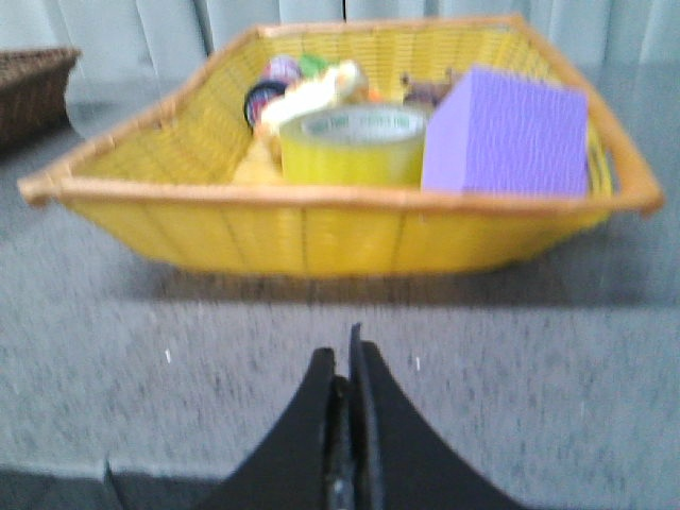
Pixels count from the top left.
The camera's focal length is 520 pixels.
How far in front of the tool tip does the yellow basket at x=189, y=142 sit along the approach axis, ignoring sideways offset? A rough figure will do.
29 centimetres

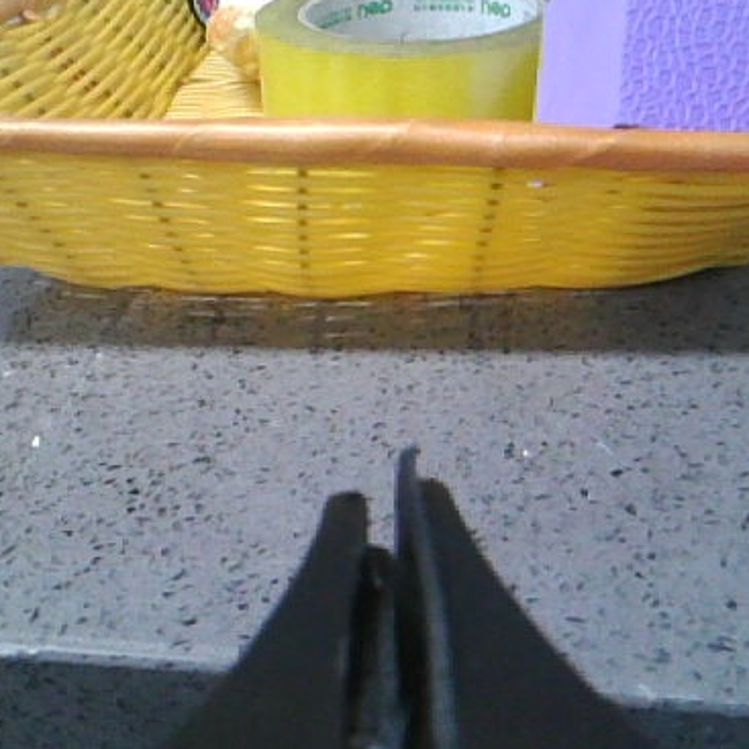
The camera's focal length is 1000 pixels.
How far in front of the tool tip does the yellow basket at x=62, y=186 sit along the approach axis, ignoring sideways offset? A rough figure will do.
15 centimetres

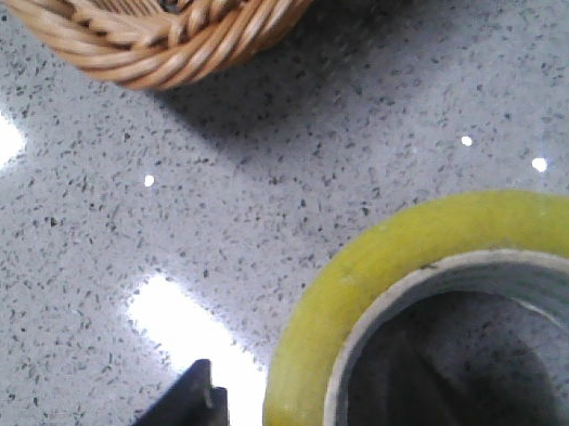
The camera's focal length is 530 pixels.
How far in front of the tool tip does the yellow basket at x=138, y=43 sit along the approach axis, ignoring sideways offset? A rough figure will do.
4 centimetres

